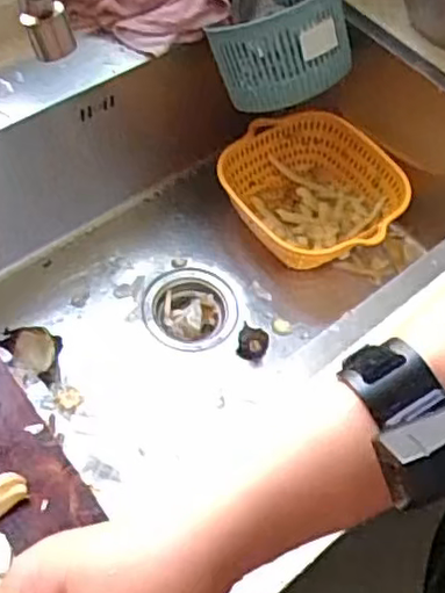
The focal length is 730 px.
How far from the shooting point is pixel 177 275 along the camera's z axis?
2.862 ft

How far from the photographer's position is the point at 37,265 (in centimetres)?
84.2

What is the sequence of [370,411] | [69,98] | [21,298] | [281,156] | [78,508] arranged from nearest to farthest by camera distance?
[370,411], [78,508], [69,98], [21,298], [281,156]

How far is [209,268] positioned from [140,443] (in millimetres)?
238

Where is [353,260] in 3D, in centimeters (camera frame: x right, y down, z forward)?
(16.1, -4.5, 90.5)

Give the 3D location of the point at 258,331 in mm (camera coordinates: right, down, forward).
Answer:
(41, 39, 840)

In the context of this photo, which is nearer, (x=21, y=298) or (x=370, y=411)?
(x=370, y=411)

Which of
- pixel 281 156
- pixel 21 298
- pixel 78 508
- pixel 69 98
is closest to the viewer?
pixel 78 508

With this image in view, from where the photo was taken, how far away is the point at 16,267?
0.829 m

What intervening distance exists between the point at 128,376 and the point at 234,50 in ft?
1.205

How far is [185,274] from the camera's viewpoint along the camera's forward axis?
876 mm

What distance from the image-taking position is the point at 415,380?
0.349m

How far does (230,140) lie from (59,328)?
316mm

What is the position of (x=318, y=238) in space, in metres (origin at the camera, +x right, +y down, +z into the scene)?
(0.118, -0.072, 0.902)

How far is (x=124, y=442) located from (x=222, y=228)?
0.306 m

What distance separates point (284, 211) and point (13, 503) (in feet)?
1.795

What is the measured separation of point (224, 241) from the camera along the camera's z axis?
0.915m

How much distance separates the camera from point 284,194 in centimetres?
94.1

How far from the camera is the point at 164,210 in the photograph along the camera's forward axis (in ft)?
2.995

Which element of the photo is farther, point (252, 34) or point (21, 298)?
point (21, 298)

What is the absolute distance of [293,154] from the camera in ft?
3.066

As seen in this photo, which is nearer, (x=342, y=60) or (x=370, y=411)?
(x=370, y=411)

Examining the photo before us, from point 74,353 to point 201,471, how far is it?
18.5 cm
